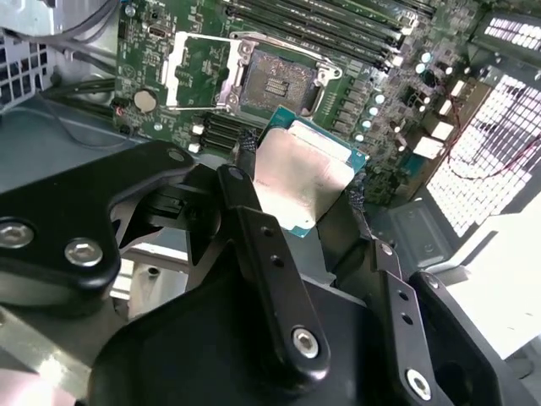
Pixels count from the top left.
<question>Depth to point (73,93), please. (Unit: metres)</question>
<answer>0.327</answer>
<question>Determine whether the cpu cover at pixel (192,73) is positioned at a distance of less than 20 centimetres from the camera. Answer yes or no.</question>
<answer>No</answer>
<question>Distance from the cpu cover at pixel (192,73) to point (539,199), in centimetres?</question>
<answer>27.8</answer>
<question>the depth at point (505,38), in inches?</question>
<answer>9.4</answer>
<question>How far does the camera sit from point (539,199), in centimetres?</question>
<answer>19.9</answer>
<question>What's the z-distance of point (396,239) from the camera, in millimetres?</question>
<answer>299</answer>
